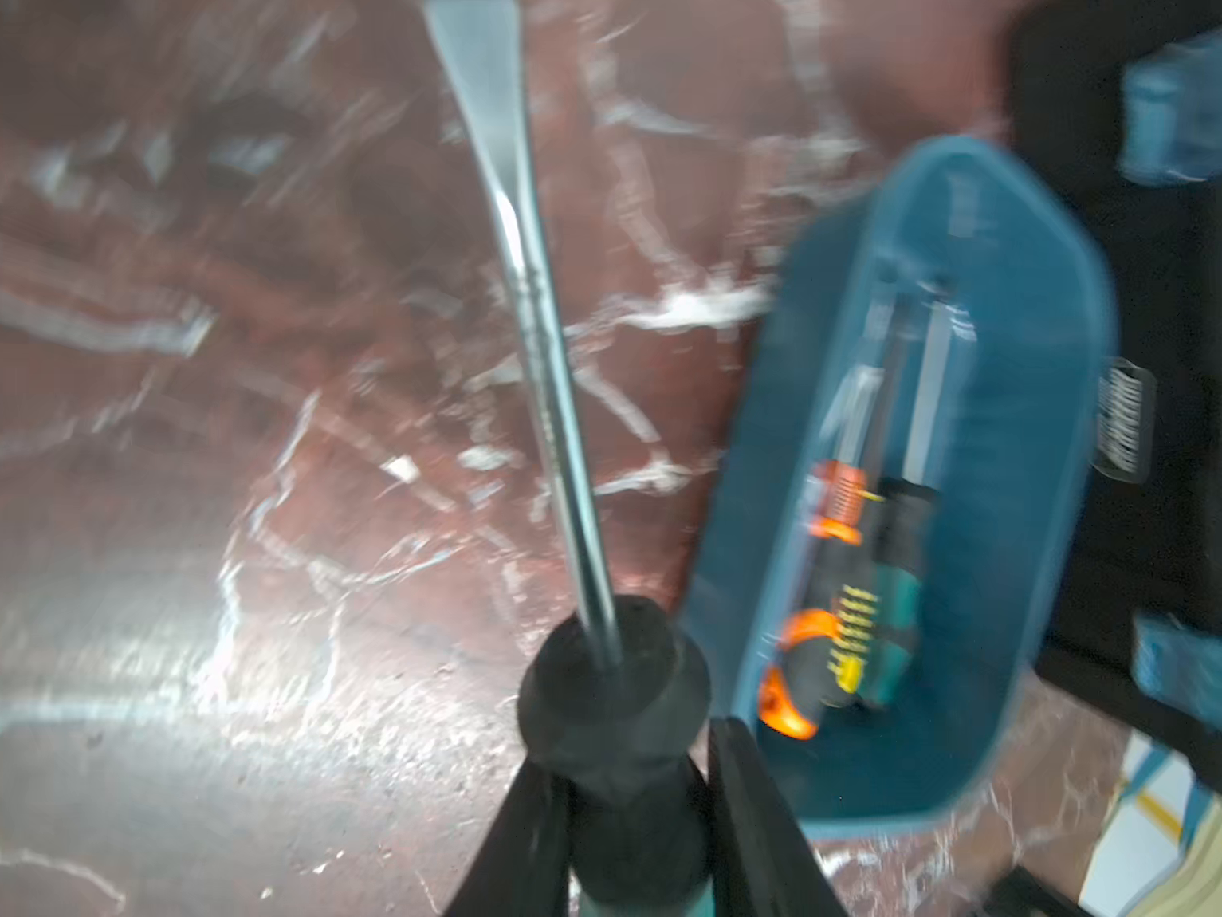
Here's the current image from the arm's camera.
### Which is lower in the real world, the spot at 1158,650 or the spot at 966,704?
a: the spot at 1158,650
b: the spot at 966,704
b: the spot at 966,704

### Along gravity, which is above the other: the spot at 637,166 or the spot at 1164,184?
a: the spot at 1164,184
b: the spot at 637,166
a: the spot at 1164,184

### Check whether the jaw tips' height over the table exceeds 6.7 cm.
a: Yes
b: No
a: Yes

